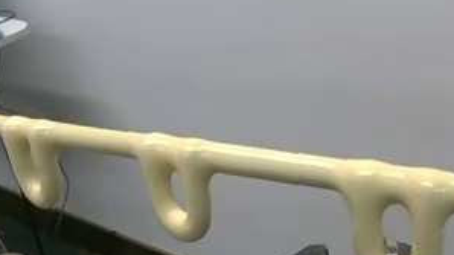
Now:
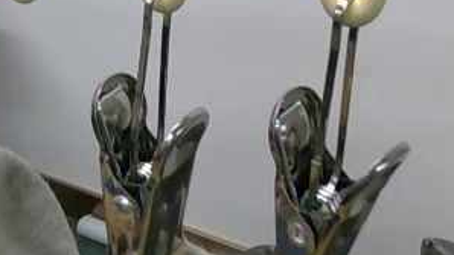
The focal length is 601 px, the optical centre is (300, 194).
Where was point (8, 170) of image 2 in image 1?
moved
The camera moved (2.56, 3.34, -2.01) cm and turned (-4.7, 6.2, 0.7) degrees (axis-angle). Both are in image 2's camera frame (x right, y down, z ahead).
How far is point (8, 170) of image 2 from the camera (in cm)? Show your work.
Match in image 1: it moved, so can't triangulate
Depth ≈ 24.5 cm
